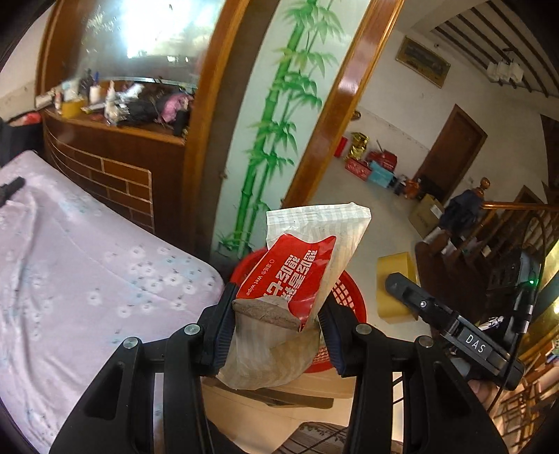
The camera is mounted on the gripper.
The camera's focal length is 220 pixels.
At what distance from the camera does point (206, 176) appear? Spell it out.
twenty inches
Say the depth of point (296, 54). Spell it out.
fourteen inches
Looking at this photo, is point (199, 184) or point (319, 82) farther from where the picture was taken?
point (199, 184)
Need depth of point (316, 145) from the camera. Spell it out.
fourteen inches
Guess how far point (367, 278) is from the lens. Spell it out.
sixty-five inches
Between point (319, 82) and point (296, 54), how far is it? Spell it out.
four inches
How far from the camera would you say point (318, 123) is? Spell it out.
thirteen inches
